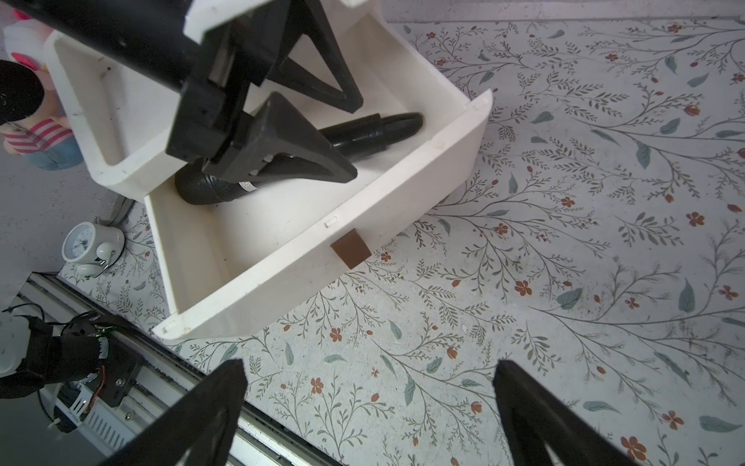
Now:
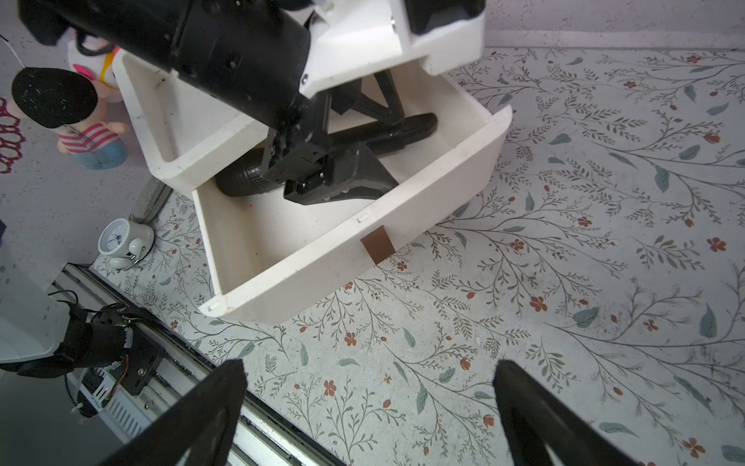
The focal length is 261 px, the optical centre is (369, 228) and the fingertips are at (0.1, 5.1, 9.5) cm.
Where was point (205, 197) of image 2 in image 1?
[160, 204]
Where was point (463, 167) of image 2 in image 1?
[439, 161]
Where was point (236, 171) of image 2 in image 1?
[197, 176]
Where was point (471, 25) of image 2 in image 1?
out of view
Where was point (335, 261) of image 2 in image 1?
[305, 270]
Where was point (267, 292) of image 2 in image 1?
[228, 309]
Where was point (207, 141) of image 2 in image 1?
[155, 141]
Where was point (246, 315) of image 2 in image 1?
[208, 332]
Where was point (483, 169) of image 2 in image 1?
[463, 160]
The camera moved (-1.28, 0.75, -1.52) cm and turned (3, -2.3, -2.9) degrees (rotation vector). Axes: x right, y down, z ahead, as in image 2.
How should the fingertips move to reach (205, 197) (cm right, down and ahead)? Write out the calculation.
Match in image 1: (160, 204)
Lens distortion: small
Corrected for the turn = (160, 204) rotated by (-3, 2.3, 2.9) degrees = (179, 208)
Disparity in x = 179 - 205 = -26 px
Pixels from centre = 179 - 369 = -190 px
Depth = (focal length · move right - pixels from centre · move ahead) / disparity = (261 · (-1.28) - (-190) · (-1.52)) / (-26) = (-334.08 - 288.8) / (-26) = -622.88 / (-26) = 24.0 cm
Right of the camera ≈ -15.1 cm
Down from the camera ≈ -2.6 cm
Offset = (right, down, depth) - fingertips = (-15.1, -2.6, 24.0) - (0.1, 5.1, 9.5) = (-15.2, -7.7, 14.5) cm
Would the fingertips close on that exact spot? no
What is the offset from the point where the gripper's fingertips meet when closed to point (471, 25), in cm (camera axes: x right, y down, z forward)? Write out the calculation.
Match in image 1: out of view, so can't triangulate
Depth ≈ 11.9 cm
Right of the camera ≈ 4.7 cm
Down from the camera ≈ -8.6 cm
Offset = (right, down, depth) - fingertips = (4.7, -8.6, 11.9) - (0.1, 5.1, 9.5) = (4.6, -13.7, 2.4) cm
Would the fingertips close on that exact spot? no
